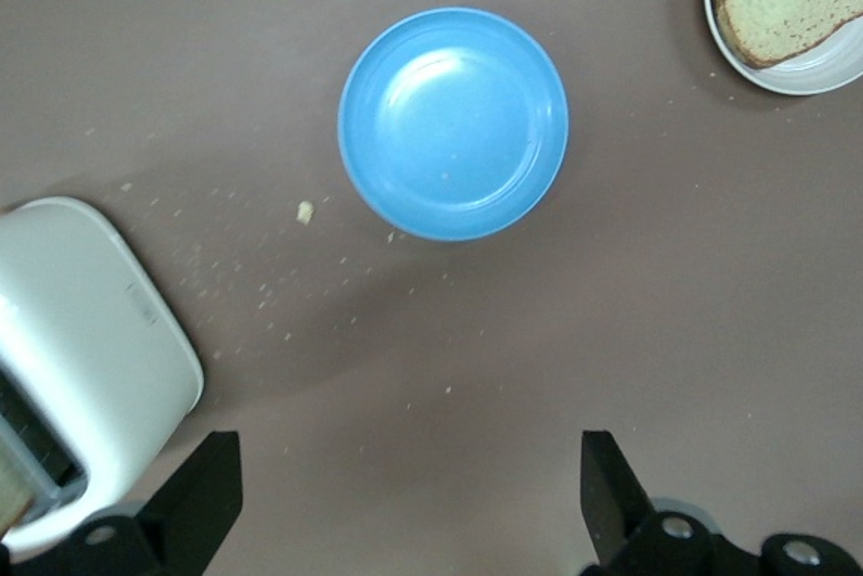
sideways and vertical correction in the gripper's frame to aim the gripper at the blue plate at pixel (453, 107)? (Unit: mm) 13 right and 135 up
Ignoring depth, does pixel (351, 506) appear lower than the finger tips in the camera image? yes
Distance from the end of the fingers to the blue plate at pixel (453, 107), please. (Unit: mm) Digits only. 382
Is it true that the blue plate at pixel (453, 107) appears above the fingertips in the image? yes
